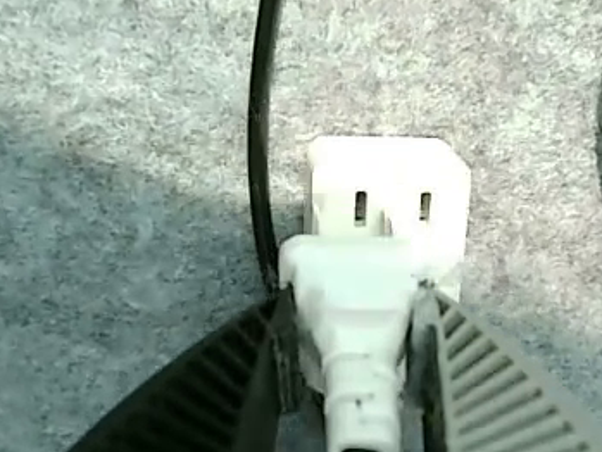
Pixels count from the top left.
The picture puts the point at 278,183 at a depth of sixteen centimetres.
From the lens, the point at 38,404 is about eighteen centimetres away.
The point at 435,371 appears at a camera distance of eleven centimetres.
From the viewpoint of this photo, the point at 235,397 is eleven centimetres away.
